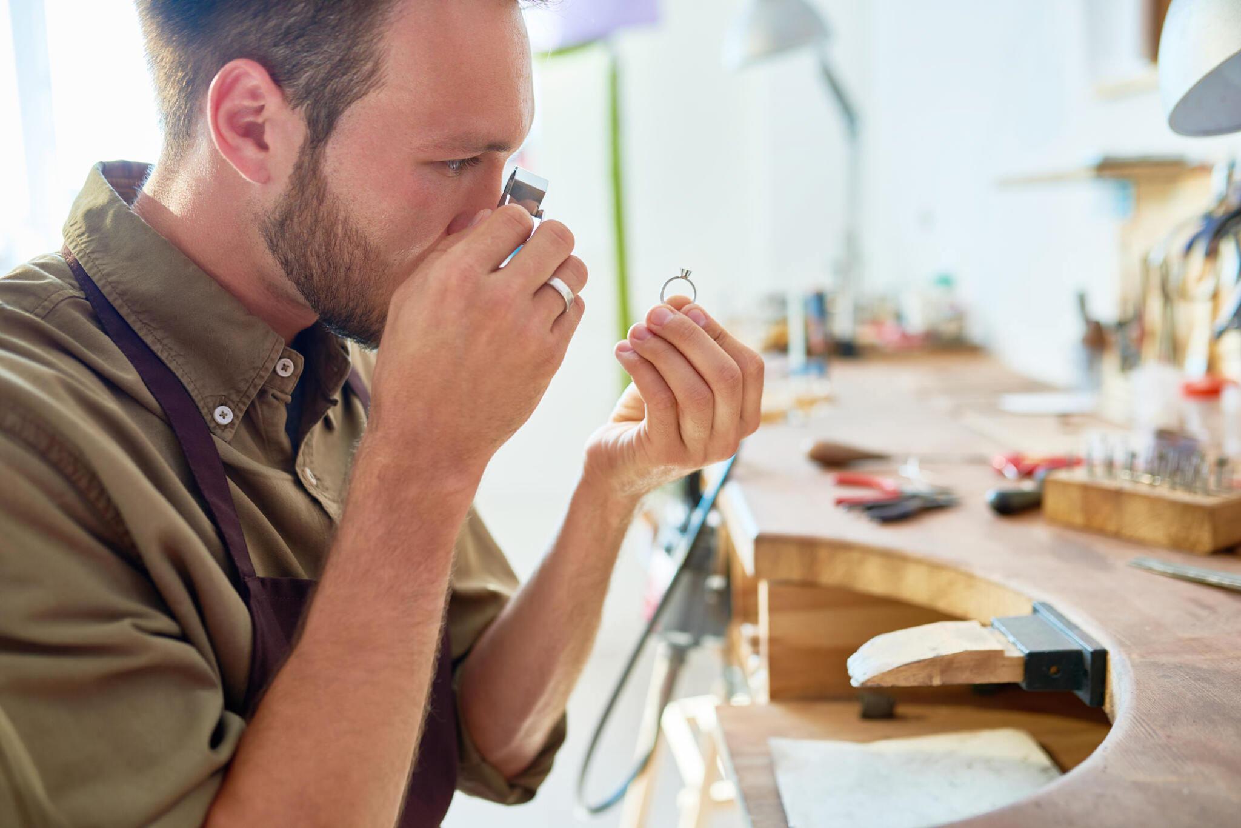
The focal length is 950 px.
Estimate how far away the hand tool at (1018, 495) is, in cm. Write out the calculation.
Opposite edges: (987, 505), (1042, 493)
Real span across the line of sight ≈ 6.5 cm
Apparent span = √((1042 − 987)² + (505 − 493)²) = 56 px
Depth = focal length × real span ÷ apparent span = 950 × 6.5 ÷ 56 = 110.3 cm
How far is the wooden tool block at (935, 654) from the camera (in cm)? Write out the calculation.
Opposite edges: (846, 663), (1023, 655)
Real span across the line of sight ≈ 13.7 cm
Apparent span = √((1023 − 846)² + (663 − 655)²) = 177 px
Depth = focal length × real span ÷ apparent span = 950 × 13.7 ÷ 177 = 73.5 cm
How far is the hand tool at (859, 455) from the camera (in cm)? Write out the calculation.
Opposite edges: (806, 455), (984, 455)
Real span across the line of sight ≈ 26.2 cm
Apparent span = 984 − 806 = 178 px
Depth = focal length × real span ÷ apparent span = 950 × 26.2 ÷ 178 = 139.8 cm
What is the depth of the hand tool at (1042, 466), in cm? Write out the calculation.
Opposite edges: (991, 463), (1081, 463)
Real span across the line of sight ≈ 12.3 cm
Apparent span = 1081 − 991 = 90 px
Depth = focal length × real span ÷ apparent span = 950 × 12.3 ÷ 90 = 129.8 cm
